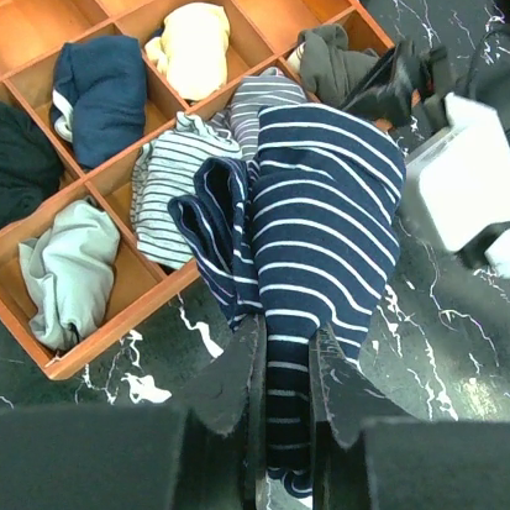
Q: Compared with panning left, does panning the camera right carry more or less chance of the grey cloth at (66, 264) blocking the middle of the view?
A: less
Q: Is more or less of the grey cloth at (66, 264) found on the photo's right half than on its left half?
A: less
